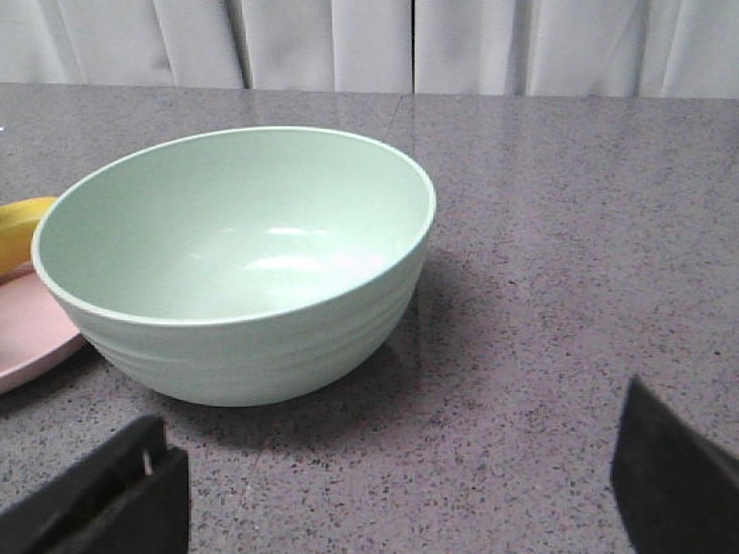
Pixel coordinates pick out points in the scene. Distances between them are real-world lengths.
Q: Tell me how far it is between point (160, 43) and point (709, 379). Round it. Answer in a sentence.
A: It comes to 67 cm.
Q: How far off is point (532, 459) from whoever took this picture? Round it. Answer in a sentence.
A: I'd say 31 cm.
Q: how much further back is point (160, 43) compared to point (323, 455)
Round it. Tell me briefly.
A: Close to 44 cm.
